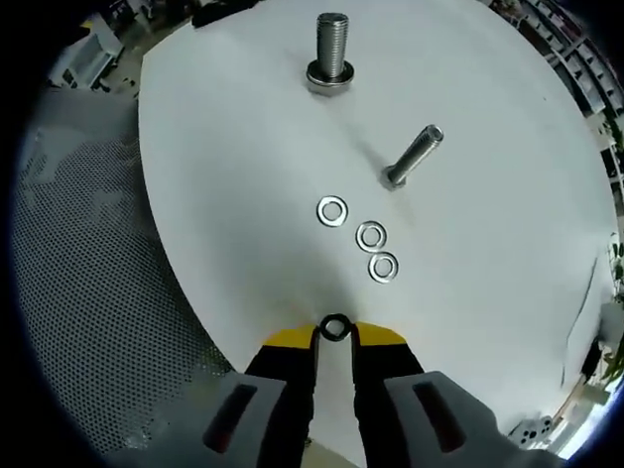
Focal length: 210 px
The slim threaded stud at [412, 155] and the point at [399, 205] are 4.3 centimetres apart.
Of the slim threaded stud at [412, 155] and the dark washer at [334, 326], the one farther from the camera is the dark washer.
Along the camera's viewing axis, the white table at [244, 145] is 13.5 centimetres out.
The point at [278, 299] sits 12.4 centimetres from the camera.
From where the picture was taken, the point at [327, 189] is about 12.9 centimetres away.
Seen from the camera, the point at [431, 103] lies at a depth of 13.2 centimetres.
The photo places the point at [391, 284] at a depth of 12.1 centimetres.
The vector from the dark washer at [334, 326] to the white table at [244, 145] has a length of 13.7 centimetres.
